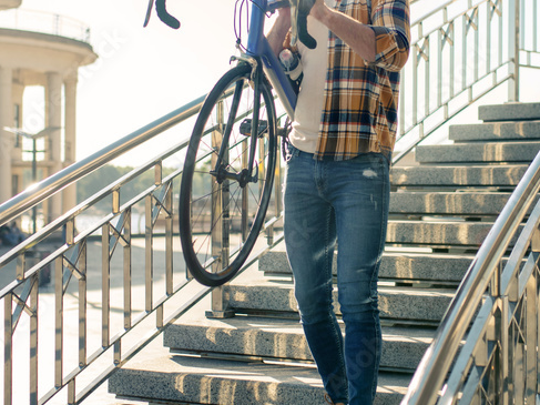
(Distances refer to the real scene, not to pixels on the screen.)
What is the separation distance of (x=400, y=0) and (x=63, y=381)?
90.4 inches

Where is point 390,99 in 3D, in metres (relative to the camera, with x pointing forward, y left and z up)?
(2.84, -0.42, 0.36)

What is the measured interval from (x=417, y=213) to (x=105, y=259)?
79.4 inches

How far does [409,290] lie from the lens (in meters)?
4.21

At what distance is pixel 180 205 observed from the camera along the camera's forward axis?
9.71 feet

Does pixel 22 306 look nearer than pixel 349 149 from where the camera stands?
No

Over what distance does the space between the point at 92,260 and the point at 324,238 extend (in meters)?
24.7

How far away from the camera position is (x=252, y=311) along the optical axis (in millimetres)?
4476

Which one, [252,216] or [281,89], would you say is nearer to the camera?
[281,89]

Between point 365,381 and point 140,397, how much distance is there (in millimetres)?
1567

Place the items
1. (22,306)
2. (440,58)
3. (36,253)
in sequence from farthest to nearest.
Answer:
1. (36,253)
2. (440,58)
3. (22,306)

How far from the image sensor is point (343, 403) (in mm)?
3038

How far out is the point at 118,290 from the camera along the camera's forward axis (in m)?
17.3

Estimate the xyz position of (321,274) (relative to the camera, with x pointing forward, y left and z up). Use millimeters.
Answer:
(2872, -175, -245)

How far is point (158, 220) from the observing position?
14.6ft

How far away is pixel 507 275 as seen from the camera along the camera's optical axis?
2778 millimetres

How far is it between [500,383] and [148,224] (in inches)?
83.1

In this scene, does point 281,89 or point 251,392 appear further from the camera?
point 251,392

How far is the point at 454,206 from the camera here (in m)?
4.99

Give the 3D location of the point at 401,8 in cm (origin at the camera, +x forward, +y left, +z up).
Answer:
(270, -44, 64)

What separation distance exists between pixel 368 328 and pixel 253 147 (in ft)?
3.25

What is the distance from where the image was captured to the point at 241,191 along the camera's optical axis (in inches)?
172

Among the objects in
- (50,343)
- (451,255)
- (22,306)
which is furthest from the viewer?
(50,343)
